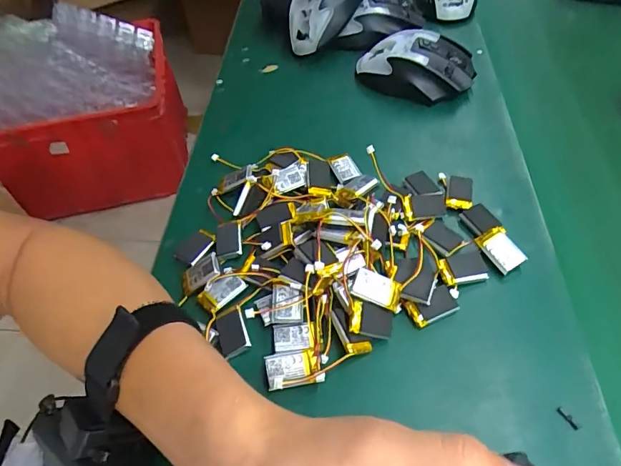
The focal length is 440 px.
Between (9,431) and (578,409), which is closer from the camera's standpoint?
(578,409)

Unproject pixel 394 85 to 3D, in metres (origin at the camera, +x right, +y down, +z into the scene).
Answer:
(0.084, -0.147, 0.435)

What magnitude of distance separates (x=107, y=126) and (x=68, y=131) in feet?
0.34

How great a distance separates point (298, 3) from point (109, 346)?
16.74 inches

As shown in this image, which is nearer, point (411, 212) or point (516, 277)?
point (516, 277)

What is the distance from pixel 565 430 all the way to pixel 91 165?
1378 mm

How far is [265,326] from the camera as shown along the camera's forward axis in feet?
0.97

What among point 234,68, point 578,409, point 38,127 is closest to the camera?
point 578,409

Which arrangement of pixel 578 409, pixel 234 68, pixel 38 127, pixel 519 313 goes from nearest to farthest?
pixel 578 409 < pixel 519 313 < pixel 234 68 < pixel 38 127

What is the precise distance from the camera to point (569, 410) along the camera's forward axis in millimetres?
254

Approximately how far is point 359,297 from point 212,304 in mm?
103

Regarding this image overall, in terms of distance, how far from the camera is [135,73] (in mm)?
1252

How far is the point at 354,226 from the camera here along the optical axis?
0.31m

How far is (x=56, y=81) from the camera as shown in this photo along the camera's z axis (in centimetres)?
121.6

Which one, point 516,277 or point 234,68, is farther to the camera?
point 234,68

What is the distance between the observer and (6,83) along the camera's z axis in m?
1.12

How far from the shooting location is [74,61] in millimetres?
1270

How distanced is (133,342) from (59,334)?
2.50 inches

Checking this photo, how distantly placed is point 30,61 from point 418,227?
1.26 meters

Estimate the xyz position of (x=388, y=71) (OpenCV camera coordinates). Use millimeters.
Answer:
(78, -162, 439)

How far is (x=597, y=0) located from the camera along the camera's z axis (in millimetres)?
544

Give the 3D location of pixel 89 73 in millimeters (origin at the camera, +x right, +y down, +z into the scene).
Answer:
(-632, -458, 1255)

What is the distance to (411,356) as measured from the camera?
0.923ft
